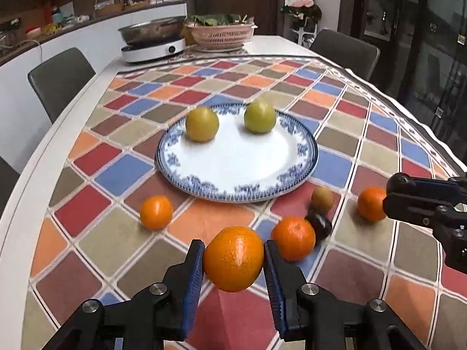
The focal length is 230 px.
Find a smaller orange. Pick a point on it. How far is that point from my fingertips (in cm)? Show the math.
Where the fingertips would meet: at (233, 248), depth ~ 13.1 cm
Smaller orange: at (156, 212), depth ~ 21.3 cm
Forward = object depth - fingertip depth = 21.3 - 13.1 = 8.2 cm
Right of the fingertips ~ -7.4 cm
Down from the fingertips ~ -1.2 cm
Total distance = sqrt(forward**2 + right**2 + down**2) = sqrt(8.2**2 + (-7.4)**2 + (-1.2)**2) = 11.1 cm
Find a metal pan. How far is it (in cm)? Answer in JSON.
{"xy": [151, 29], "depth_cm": 60.3}
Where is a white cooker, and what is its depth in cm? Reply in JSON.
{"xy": [153, 50], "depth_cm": 64.4}
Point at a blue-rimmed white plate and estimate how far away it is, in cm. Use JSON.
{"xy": [236, 165], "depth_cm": 28.9}
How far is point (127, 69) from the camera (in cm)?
65.7
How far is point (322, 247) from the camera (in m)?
0.211
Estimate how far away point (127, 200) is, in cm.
25.4
